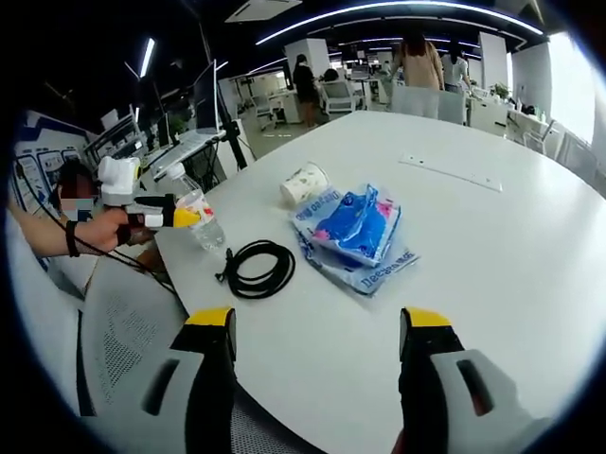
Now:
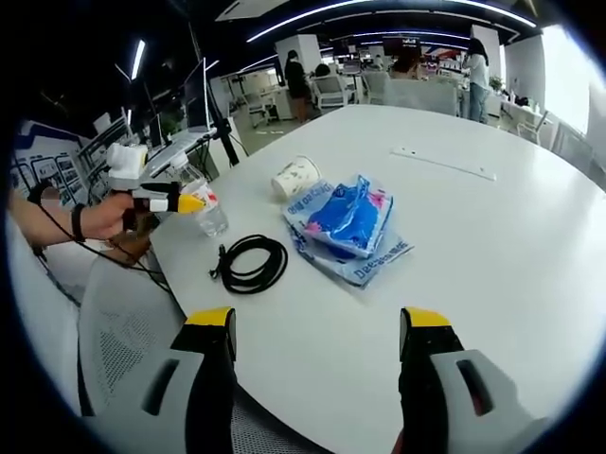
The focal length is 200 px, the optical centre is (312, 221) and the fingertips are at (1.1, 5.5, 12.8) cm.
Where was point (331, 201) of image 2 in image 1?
[340, 209]
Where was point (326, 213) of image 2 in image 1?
[334, 221]
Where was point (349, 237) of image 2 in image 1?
[357, 246]
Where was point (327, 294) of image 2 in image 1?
[333, 301]
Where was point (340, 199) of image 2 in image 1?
[348, 207]
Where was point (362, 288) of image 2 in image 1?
[369, 297]
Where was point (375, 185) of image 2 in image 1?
[383, 195]
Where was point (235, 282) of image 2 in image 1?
[242, 286]
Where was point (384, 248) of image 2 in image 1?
[391, 257]
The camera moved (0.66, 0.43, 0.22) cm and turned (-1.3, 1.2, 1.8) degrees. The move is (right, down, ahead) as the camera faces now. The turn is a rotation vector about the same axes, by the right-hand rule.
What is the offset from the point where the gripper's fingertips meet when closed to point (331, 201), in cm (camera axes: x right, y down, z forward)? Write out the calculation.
In image 1: (340, 209)
Lens distortion: small
Without the rotation = (340, 209) rotated by (1.3, -1.2, -1.8) degrees = (335, 204)
Shift in x = 335 - 331 = 4 px, too small to triangulate
Estimated depth ~ 33.8 cm
Right of the camera ~ 3.4 cm
Down from the camera ~ -3.3 cm
From the fingertips = (right, down, depth) - fingertips = (3.4, -3.3, 33.8) - (1.1, 5.5, 12.8) = (2.3, -8.8, 21.0) cm
Between the fingers? no
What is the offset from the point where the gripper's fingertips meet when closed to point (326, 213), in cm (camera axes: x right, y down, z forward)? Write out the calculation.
In image 1: (334, 221)
Lens distortion: small
Without the rotation = (334, 221) rotated by (1.3, -1.2, -1.8) degrees = (330, 216)
Shift in x = 330 - 326 = 4 px, too small to triangulate
Estimated depth ~ 32.2 cm
Right of the camera = (x - centre x) * depth / focal length = (326 - 312) * 32.2 / 200 = 2.3 cm
Down from the camera = (y - centre y) * depth / focal length = (213 - 221) * 32.2 / 200 = -1.3 cm
From the fingertips = (right, down, depth) - fingertips = (2.3, -1.3, 32.2) - (1.1, 5.5, 12.8) = (1.2, -6.8, 19.4) cm
Between the fingers? no
